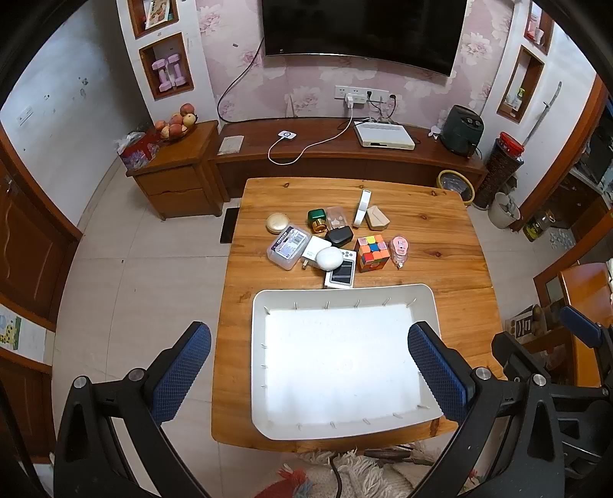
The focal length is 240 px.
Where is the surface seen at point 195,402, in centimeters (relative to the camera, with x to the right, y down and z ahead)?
(-51.5, 67.4, 84.6)

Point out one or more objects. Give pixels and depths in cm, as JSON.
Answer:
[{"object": "handheld", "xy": [340, 274], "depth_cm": 44.7}, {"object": "empty tray", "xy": [427, 302], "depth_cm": 37.9}, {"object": "white pebble", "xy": [329, 258], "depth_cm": 43.6}, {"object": "cube", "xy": [370, 252], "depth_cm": 43.8}]

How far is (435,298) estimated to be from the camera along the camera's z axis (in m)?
0.446

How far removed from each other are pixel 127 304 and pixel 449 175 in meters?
2.033

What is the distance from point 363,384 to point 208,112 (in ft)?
4.816

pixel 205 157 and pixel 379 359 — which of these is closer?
pixel 379 359

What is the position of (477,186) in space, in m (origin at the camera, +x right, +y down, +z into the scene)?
(1.147, -0.468, 1.237)

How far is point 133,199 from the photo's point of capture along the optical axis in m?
1.469

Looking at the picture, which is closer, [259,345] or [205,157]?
[259,345]

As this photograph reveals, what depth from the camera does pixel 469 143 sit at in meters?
1.044

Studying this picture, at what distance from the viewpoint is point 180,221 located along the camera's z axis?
4.402 ft

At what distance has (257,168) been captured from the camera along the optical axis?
46.98 inches

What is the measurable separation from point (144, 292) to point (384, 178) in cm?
153.5

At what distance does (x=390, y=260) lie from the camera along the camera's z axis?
0.489 meters

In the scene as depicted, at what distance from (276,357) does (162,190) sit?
1.184 meters

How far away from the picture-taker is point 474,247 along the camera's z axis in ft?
1.672

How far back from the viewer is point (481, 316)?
42.0 centimetres

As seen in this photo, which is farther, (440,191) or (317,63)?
(317,63)
